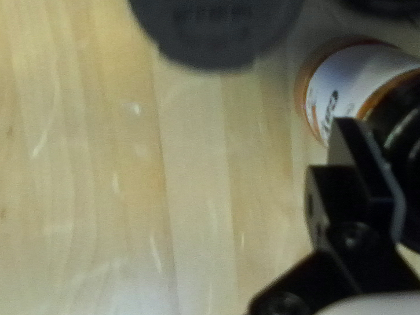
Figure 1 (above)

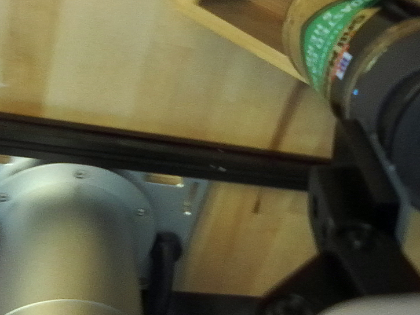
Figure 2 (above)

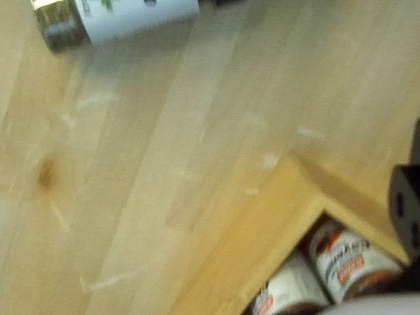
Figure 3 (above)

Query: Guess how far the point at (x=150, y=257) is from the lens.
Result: The point at (x=150, y=257) sits about 40.8 centimetres away.
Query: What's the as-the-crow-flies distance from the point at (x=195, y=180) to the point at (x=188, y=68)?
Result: approx 7.4 centimetres
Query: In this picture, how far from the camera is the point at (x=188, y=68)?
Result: I'd estimate 36.1 centimetres.
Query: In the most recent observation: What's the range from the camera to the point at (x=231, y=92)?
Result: Depth: 37.2 centimetres.
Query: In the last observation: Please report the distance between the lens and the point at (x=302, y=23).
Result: It's 36.1 centimetres away.
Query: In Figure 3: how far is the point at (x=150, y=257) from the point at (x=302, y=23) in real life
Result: approx 18.1 centimetres
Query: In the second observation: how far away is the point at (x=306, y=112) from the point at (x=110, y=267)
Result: 17.4 centimetres
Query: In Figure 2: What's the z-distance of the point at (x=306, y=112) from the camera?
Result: 43.4 centimetres from the camera.
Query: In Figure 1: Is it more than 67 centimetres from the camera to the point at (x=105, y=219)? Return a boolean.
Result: false
